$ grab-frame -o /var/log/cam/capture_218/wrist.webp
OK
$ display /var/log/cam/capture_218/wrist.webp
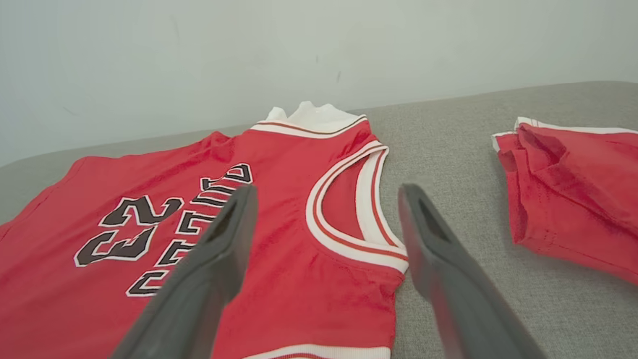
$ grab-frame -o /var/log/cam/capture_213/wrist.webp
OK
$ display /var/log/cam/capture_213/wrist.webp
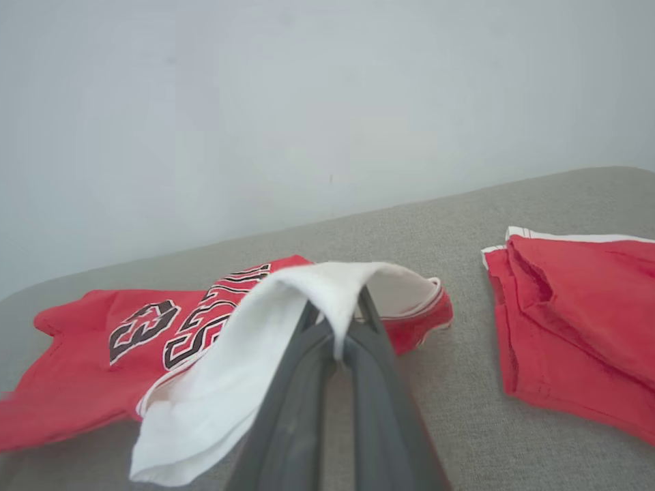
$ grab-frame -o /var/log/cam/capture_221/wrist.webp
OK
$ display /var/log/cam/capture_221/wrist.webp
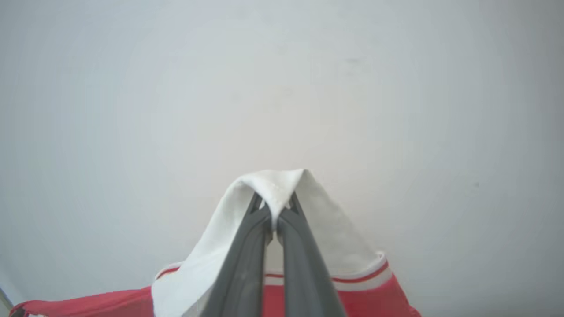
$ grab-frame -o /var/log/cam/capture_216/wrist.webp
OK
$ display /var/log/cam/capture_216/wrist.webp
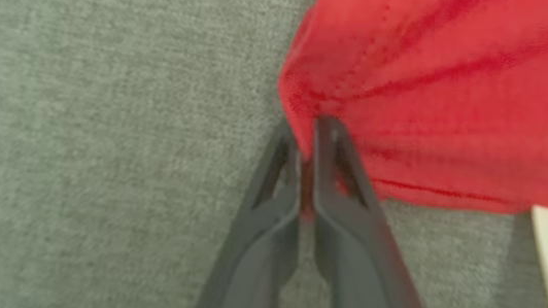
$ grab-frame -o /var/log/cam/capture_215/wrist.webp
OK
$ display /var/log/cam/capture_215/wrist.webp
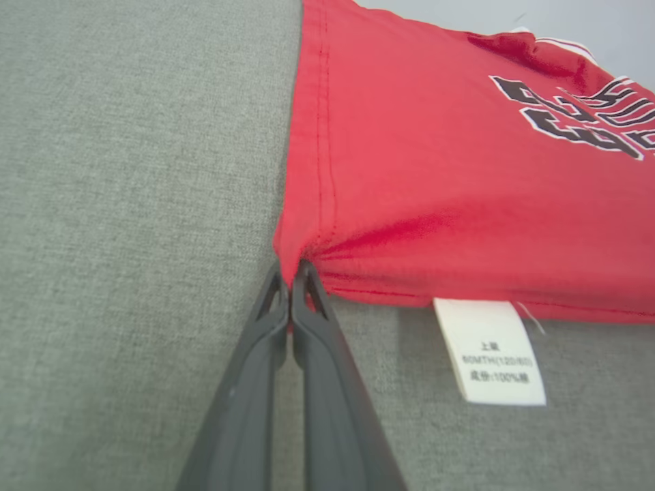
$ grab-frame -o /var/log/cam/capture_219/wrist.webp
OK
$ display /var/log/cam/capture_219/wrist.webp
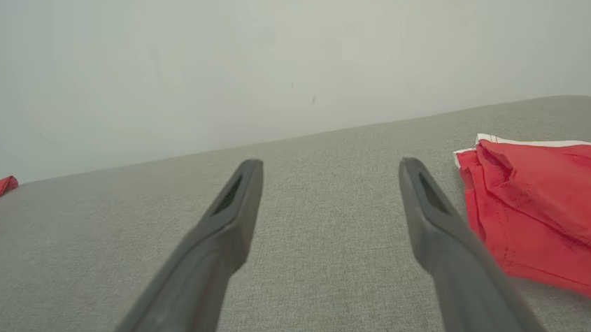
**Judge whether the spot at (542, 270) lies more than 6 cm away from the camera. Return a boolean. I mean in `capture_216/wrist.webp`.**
true

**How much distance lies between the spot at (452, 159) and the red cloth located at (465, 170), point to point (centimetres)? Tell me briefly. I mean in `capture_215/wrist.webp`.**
The distance is about 0.8 cm.

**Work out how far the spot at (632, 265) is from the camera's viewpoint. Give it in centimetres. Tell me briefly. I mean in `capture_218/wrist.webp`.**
Roughly 19.4 cm.

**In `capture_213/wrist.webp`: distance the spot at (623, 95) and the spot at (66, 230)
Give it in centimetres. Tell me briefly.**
I get 102.5 cm.

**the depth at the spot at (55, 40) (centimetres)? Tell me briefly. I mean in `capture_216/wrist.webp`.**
Its depth is about 9.4 cm.

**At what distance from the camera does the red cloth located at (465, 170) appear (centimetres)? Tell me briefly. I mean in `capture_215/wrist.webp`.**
Close to 15.3 cm.

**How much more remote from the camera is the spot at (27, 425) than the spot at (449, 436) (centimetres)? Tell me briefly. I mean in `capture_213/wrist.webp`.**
Close to 6.0 cm.

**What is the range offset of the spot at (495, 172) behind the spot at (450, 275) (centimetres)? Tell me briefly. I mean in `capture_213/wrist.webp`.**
Close to 24.8 cm.

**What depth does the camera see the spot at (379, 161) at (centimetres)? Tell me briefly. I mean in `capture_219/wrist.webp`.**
Roughly 36.3 cm from the viewpoint.

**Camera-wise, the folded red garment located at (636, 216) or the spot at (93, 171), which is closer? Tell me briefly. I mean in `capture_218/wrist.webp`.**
That would be the folded red garment located at (636, 216).

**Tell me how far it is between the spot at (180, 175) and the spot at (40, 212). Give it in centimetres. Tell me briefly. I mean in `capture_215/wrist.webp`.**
Roughly 4.8 cm.

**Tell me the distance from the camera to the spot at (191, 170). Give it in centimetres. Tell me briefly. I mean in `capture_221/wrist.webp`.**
Somewhere near 38.5 cm.

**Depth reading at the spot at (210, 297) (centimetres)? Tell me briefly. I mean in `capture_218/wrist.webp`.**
It's 7.7 cm away.

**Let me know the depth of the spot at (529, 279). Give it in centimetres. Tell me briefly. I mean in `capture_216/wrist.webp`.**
That's 9.8 cm.

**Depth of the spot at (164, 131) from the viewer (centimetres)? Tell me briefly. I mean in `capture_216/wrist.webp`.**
Estimated at 9.4 cm.

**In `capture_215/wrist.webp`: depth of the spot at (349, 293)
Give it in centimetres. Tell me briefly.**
It's roughly 11.3 cm from the lens.

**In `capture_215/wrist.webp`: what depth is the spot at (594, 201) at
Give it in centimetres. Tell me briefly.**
16.6 cm from the camera.

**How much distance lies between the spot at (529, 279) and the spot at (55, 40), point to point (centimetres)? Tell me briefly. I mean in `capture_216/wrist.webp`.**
Somewhere around 10.1 cm.

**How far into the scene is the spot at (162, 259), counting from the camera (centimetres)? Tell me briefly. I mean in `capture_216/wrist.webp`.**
Maybe 9.4 cm.

